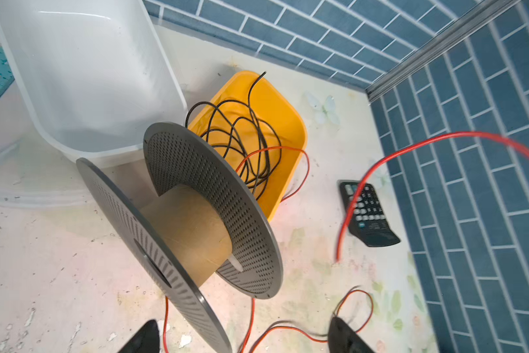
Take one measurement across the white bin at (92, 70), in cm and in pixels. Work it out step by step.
Physical size ≈ 17.5 cm
Edges: (19, 88), (155, 31)
Size in pixels = √((155 − 19)² + (88 − 31)²) = 147 px
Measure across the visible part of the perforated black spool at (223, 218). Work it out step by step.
Physical size ≈ 17.0 cm
Edges: (152, 124), (278, 290)
Size in pixels = √((278 − 152)² + (290 − 124)²) = 208 px
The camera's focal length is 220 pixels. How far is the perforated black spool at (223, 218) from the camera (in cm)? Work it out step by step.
Depth = focal length × physical size ÷ size in pixels = 220 × 17.0 ÷ 208 = 18.0 cm
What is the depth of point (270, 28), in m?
0.471
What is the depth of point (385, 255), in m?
0.530
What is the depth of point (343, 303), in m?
0.432
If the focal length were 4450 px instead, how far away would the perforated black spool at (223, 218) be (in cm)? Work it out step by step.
Depth = focal length × physical size ÷ size in pixels = 4450 × 17.0 ÷ 208 = 363.7 cm
